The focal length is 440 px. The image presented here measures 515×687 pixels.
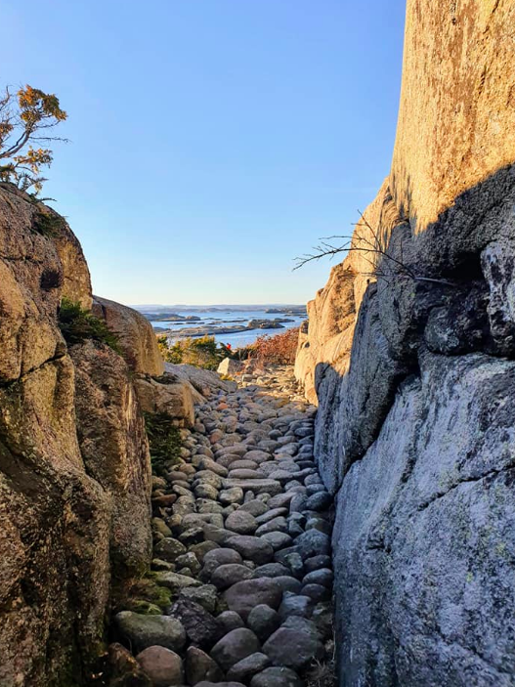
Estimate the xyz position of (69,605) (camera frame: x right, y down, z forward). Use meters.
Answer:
(-1.15, 1.60, 2.67)

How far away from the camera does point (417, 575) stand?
2.11 m

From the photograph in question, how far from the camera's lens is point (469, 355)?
2523 millimetres

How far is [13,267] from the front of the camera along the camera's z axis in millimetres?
3572

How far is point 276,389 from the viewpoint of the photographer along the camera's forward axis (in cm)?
1277

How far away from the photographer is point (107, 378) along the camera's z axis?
4.33 meters

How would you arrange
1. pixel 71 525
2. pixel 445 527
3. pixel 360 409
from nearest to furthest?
pixel 445 527 < pixel 71 525 < pixel 360 409

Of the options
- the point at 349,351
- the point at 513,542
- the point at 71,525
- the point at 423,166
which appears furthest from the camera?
the point at 349,351

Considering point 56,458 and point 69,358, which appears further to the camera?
point 69,358

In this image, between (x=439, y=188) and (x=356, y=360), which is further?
(x=356, y=360)

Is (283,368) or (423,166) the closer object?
(423,166)

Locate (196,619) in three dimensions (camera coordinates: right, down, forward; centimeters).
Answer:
(-46, 210, 333)

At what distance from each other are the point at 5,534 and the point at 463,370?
2.59 metres

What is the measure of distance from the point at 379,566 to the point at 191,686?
1.44 metres

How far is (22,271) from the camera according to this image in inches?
149

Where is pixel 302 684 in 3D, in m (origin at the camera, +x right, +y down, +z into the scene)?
(0.29, 2.19, 2.80)

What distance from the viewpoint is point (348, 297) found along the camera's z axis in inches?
335

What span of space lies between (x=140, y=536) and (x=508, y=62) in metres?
4.38

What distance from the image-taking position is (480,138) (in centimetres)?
254

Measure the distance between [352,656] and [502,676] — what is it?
1.39m

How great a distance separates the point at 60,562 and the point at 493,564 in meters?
2.36

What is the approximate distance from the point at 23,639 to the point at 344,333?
609cm

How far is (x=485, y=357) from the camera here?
7.79 feet
